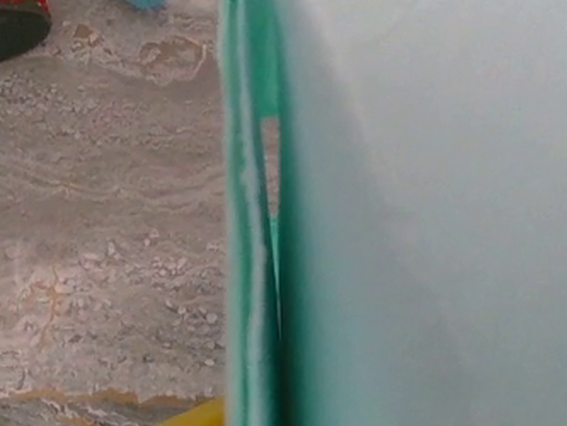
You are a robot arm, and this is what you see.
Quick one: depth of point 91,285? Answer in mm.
Roughly 209 millimetres from the viewpoint.

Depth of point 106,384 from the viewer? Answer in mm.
205 millimetres or so.

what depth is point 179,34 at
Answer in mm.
The camera is 225 millimetres from point 179,34.

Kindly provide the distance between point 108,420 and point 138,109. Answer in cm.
They're about 9.7 centimetres apart.

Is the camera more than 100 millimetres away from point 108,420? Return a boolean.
true

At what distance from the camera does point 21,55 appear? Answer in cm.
Close to 21.5 centimetres.

